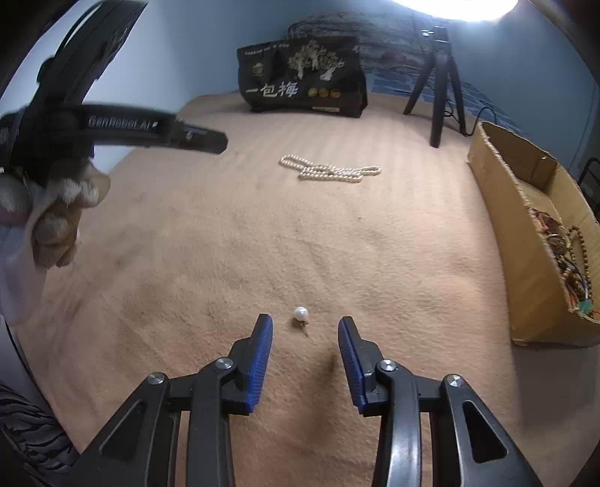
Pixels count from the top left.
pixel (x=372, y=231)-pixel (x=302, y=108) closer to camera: Pixel (x=372, y=231)
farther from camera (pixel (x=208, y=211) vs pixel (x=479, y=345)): Pixel (x=208, y=211)
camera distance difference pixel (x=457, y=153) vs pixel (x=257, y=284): 0.088 m
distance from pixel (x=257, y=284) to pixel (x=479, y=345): 0.164 m
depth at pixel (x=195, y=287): 0.165 m
